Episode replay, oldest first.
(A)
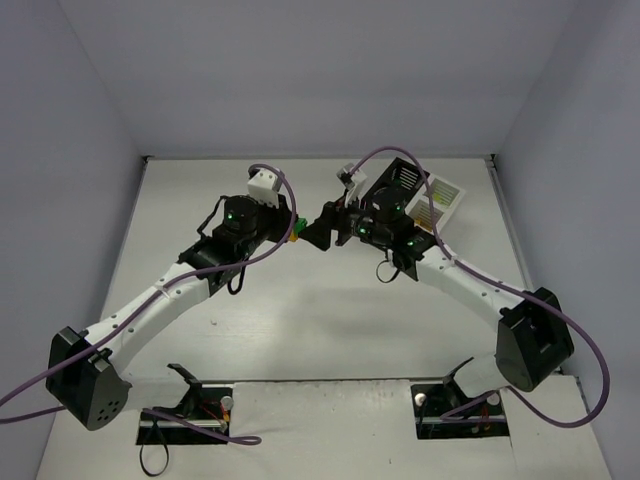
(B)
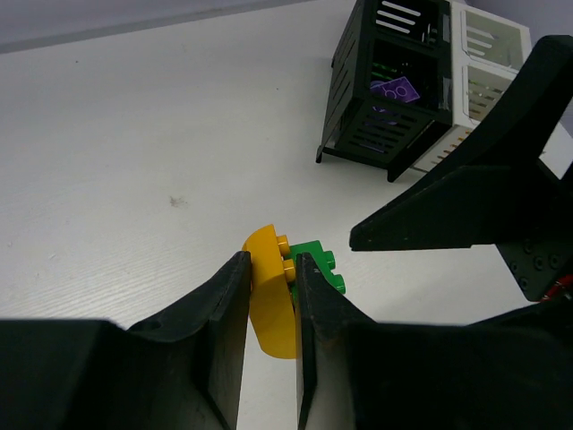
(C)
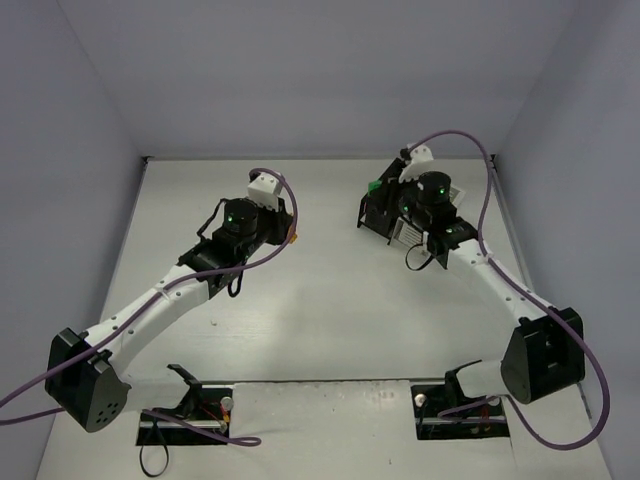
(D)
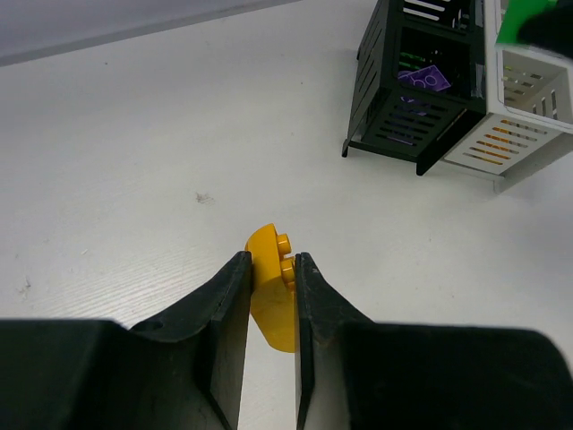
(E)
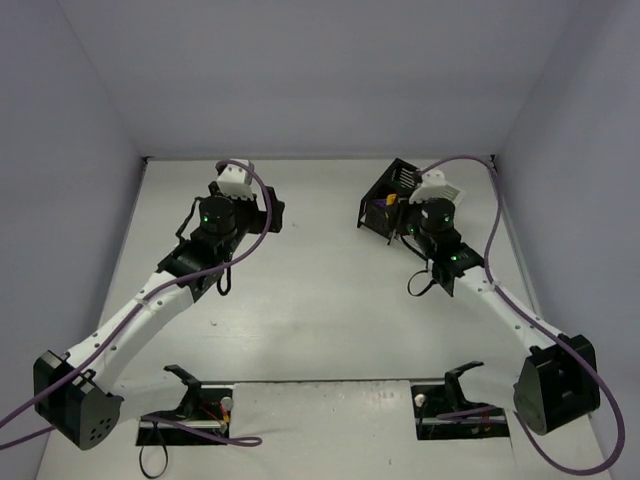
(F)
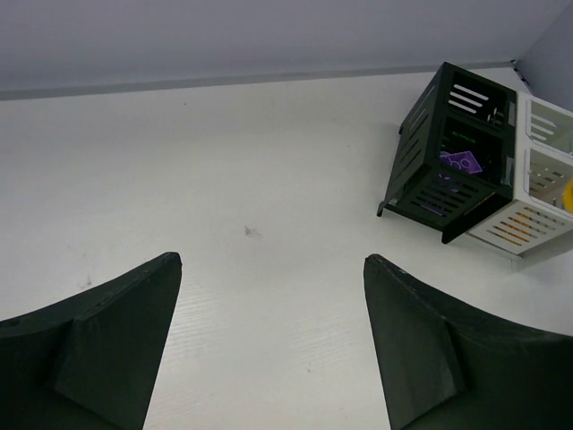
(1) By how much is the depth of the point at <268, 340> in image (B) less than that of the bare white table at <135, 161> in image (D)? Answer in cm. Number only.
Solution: 24.6
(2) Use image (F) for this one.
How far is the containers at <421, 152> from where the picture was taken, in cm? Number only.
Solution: 40.0
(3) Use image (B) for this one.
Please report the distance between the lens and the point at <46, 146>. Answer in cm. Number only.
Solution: 38.8
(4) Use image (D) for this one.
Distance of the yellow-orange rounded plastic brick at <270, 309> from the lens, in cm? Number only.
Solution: 14.5
